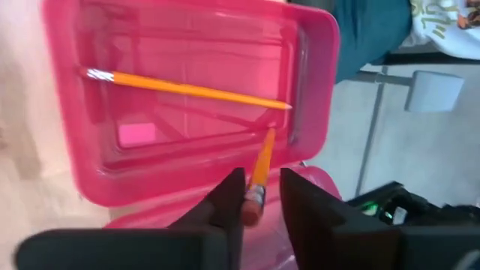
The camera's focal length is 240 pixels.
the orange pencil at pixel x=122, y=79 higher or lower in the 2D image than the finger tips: higher
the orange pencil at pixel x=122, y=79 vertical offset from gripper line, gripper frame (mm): up by 36
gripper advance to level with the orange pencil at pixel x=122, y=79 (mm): 76
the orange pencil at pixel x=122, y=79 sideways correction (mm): left by 94
